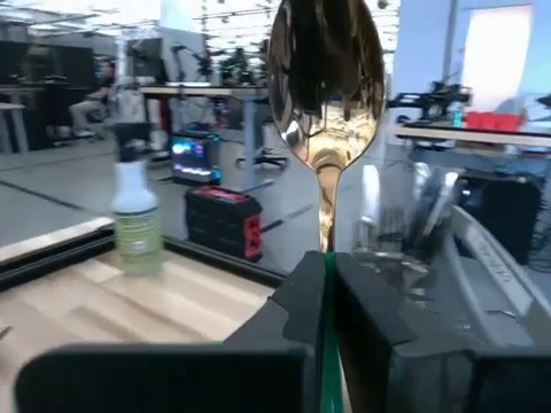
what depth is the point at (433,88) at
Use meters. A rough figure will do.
roughly 2.69 meters
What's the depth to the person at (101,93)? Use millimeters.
roughly 4921 millimeters
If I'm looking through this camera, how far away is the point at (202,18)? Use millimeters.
roughly 4290 millimeters
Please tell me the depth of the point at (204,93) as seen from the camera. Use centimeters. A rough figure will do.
roughly 344 centimeters
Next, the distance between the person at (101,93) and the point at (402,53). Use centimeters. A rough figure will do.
roughly 374 centimeters
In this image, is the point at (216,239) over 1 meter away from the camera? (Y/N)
Y
